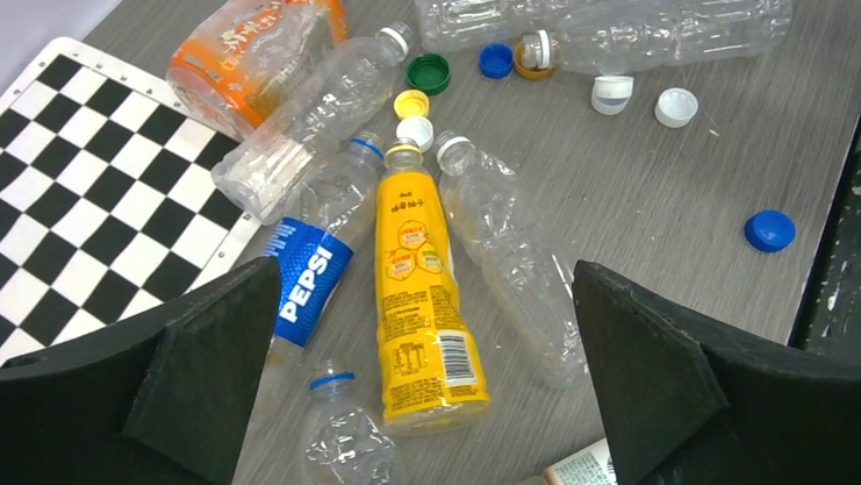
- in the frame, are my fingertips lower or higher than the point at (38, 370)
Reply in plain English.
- In the frame, the fingertips appear higher than the point at (38, 370).
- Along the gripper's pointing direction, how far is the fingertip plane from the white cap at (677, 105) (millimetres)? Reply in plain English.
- 247 millimetres more.
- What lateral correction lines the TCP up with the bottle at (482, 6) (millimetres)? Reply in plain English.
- Maybe 47 millimetres to the right.
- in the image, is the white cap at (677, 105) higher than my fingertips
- Yes.
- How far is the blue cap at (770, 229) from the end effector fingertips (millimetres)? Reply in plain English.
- Something like 330 millimetres.
